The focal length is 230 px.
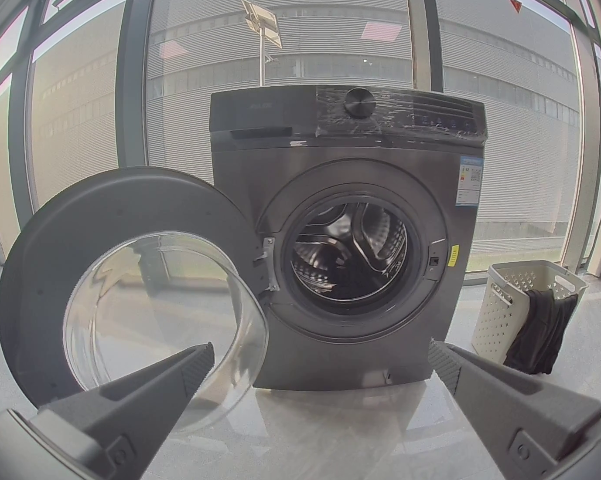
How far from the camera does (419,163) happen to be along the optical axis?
406mm

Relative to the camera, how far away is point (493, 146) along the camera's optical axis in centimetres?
93.7

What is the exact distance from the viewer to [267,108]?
0.39 meters

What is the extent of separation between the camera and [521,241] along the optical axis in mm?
1117

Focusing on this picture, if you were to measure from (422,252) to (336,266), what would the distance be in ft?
1.14

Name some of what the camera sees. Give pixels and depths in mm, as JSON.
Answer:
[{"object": "machine", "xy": [351, 239], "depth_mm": 769}]

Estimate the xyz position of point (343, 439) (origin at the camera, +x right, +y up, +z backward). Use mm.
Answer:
(109, -556, -498)

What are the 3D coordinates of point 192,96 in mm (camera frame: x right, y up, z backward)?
(-563, 729, -977)

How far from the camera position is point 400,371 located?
0.60 m

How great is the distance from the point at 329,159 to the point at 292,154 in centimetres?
7.0

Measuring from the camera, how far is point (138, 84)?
908 millimetres

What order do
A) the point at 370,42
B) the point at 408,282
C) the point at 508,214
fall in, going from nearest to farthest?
the point at 408,282, the point at 370,42, the point at 508,214

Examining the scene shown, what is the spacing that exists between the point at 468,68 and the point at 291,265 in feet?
4.27

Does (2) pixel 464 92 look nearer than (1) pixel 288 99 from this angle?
No

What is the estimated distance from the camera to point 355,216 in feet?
2.42

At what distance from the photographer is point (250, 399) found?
0.64 metres

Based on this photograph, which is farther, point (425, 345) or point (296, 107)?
point (425, 345)

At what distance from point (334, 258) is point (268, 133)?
0.50 m
